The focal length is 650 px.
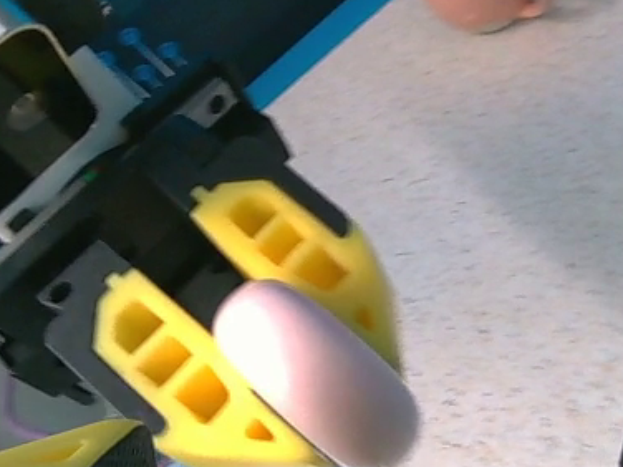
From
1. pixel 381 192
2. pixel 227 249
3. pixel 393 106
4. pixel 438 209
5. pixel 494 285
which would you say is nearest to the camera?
pixel 227 249

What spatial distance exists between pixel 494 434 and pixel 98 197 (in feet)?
1.052

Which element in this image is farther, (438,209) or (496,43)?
(496,43)

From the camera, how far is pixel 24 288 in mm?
172

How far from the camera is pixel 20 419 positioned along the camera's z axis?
2.215 feet

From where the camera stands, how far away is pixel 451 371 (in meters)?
0.444

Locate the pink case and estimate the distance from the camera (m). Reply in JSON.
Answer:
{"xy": [318, 378], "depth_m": 0.121}

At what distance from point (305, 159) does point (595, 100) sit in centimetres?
27.6

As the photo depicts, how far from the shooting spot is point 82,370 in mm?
152

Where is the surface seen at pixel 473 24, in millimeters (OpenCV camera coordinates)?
(143, -186, 557)

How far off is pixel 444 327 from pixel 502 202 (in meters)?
0.106

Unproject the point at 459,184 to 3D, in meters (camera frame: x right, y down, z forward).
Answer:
(0.121, -0.040, 0.517)

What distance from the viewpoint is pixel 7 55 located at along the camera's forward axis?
122mm

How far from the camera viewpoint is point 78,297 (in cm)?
16.2

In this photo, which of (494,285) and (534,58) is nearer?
(494,285)

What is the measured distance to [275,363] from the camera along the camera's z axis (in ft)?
0.406

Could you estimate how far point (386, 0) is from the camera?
0.704 metres

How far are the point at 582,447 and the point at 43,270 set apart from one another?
0.325m
